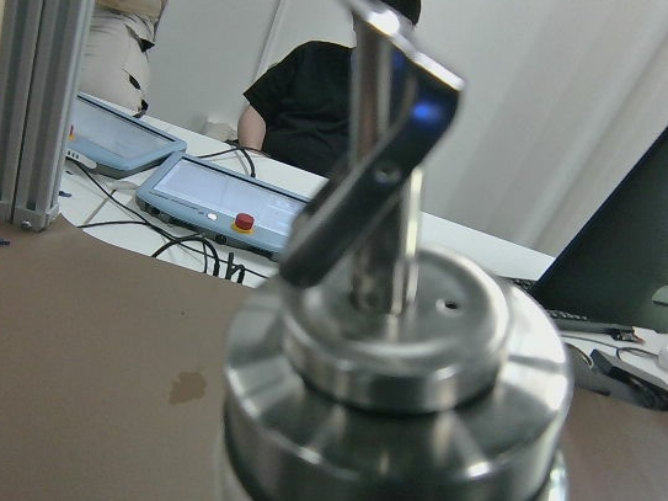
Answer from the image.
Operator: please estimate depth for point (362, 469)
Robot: About 126 mm
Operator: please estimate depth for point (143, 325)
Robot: About 508 mm
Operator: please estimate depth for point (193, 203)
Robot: About 902 mm
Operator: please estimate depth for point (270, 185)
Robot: About 1065 mm
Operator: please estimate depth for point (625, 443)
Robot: About 635 mm
